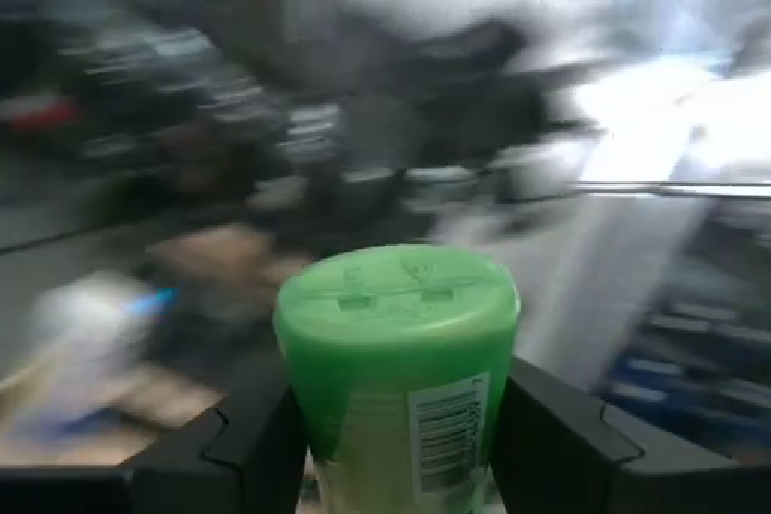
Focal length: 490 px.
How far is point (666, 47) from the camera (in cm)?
301.1
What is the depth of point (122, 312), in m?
0.634
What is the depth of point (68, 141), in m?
3.619
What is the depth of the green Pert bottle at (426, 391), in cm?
8.0
